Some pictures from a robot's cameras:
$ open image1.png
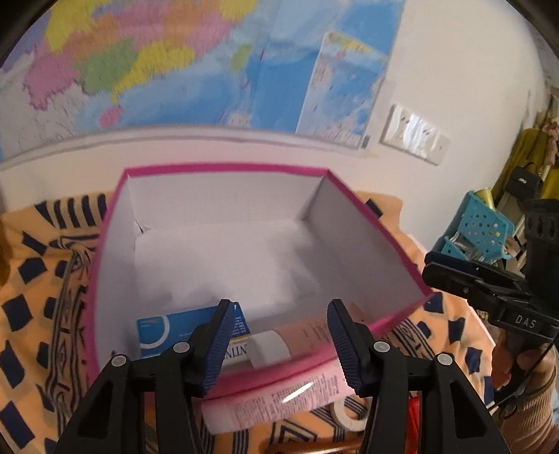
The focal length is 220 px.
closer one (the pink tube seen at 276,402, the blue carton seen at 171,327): The pink tube
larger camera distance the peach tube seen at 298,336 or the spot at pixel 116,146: The spot at pixel 116,146
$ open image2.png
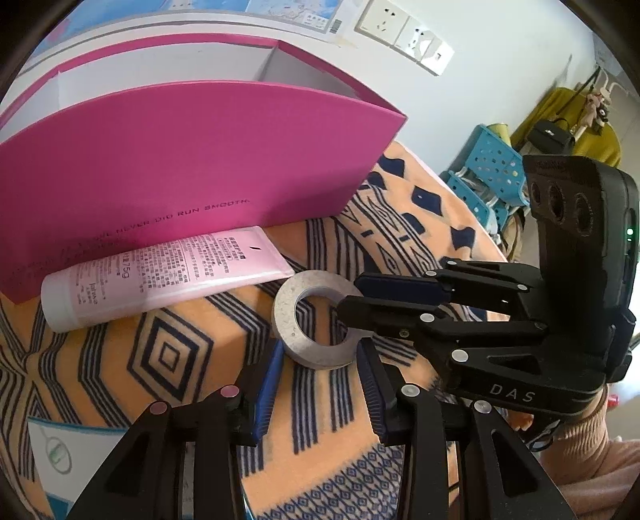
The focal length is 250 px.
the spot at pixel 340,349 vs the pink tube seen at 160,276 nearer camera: The pink tube seen at 160,276
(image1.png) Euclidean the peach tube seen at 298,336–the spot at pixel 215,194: 8.3 in
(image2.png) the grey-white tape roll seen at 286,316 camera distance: 5.1 in
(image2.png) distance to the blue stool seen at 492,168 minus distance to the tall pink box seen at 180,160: 19.9 in
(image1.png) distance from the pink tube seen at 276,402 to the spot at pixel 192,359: 4.8 in
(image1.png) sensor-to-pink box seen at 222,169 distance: 10.9 in
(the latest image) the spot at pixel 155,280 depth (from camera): 3.9 in
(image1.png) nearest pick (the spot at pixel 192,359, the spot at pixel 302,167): The spot at pixel 192,359
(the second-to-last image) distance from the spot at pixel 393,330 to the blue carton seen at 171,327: 10.9 in
